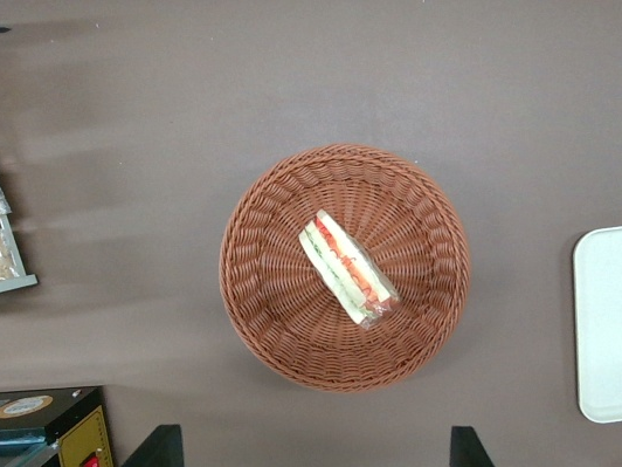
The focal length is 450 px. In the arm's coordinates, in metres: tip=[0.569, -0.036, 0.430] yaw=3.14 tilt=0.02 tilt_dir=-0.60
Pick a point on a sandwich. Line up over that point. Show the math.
Sandwich: pixel (347, 269)
Going straight down, the gripper lands at: (344, 290)
Error right in the image ≈ 0.003 m
Error up in the image ≈ 0.021 m
Image right, in the arm's axes = (cos(yaw), sin(yaw)) = (cos(3.14), sin(3.14)) = (-1.000, 0.002)
Image up, in the arm's axes = (-sin(yaw), cos(yaw)) = (-0.002, -1.000)
Move = error right · image right + error up · image up = 0.003 · (-1.000, 0.002) + 0.021 · (-0.002, -1.000) = (-0.003, -0.021) m
Goal = tip + move = (0.569, -0.036) + (-0.003, -0.021) = (0.566, -0.057) m
Distance to move = √((-0.003)² + (-0.021)²) = 0.021 m
Lined up already (within 0.02 m)? 0.021 ≥ 0.02, so no
